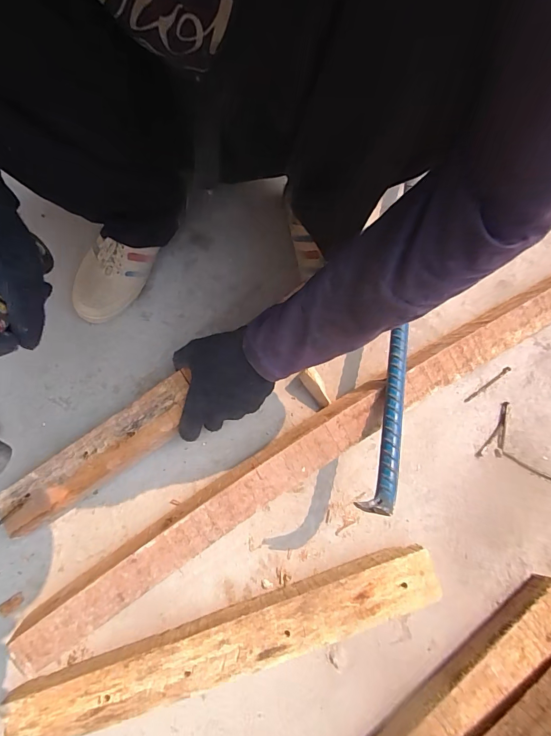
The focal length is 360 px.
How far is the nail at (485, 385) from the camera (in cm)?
48.2
